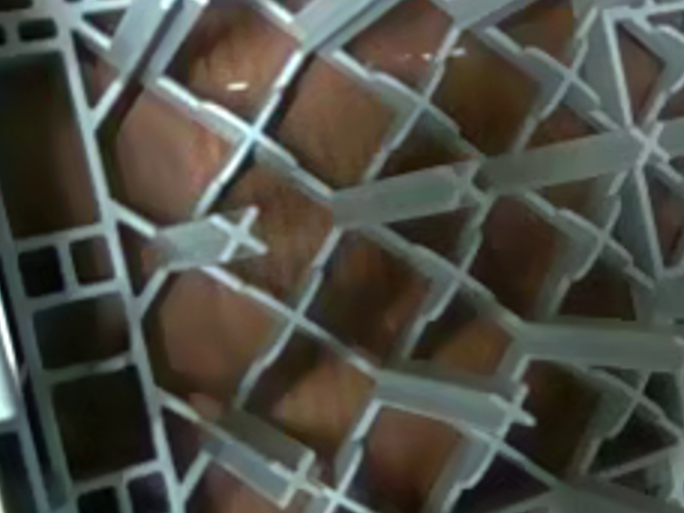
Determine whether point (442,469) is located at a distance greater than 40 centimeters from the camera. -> No.
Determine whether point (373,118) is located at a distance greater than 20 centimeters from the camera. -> Yes.
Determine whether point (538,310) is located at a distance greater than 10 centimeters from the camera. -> Yes.
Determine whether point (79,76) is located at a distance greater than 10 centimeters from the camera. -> Yes.
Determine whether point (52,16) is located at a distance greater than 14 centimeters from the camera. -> Yes.
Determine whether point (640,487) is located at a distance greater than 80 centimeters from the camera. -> No.
